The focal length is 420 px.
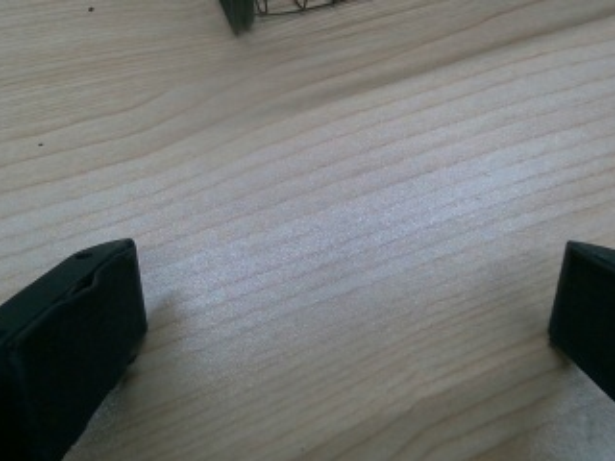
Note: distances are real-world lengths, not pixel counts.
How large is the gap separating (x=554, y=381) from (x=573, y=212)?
4.6 cm

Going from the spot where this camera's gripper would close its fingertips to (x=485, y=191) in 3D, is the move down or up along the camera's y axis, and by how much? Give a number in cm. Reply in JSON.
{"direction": "up", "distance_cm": 1.8}

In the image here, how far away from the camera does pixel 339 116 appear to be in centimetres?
12.5

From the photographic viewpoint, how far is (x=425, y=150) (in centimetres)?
12.0

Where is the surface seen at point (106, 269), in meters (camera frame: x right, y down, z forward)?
(-0.035, 0.007, 0.072)

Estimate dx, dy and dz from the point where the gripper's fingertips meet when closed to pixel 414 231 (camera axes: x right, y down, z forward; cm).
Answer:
(1.9, -0.7, -0.5)

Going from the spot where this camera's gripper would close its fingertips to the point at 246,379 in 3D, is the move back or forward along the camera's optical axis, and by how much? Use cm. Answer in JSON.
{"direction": "back", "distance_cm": 2.1}

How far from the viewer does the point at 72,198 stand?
11.2 centimetres

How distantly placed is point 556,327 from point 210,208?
3.45 inches

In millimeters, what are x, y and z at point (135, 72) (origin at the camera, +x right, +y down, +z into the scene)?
(-55, -51, 133)

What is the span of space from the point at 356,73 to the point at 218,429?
0.108 m

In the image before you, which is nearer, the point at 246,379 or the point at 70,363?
the point at 70,363

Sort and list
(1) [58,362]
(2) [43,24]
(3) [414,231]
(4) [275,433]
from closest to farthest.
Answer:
(1) [58,362] < (4) [275,433] < (3) [414,231] < (2) [43,24]

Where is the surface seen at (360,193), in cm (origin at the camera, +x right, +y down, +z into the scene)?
(1.4, -1.0, 11.4)

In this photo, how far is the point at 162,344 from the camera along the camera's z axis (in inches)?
3.75

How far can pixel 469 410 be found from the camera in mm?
90

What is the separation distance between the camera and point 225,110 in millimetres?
126

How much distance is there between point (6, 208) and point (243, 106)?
71mm

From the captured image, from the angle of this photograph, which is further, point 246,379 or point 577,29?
point 577,29

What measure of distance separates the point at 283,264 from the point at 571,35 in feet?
0.418

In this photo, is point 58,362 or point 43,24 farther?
point 43,24

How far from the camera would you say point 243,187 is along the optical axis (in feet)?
0.374

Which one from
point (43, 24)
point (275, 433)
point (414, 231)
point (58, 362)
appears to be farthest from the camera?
point (43, 24)

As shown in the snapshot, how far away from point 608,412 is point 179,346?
0.095 m

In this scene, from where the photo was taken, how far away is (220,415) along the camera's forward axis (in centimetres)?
8.9

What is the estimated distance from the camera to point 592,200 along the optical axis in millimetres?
113

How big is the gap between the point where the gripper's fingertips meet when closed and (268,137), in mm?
41
